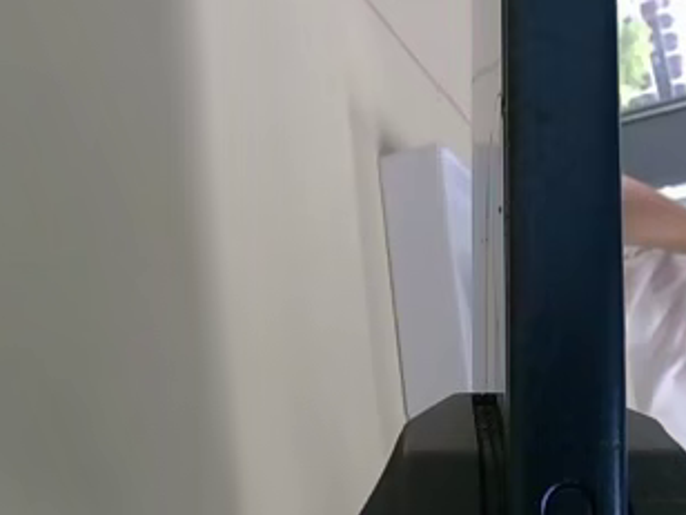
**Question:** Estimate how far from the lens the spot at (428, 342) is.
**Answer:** 0.27 meters.

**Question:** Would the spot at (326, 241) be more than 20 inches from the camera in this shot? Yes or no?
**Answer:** No.

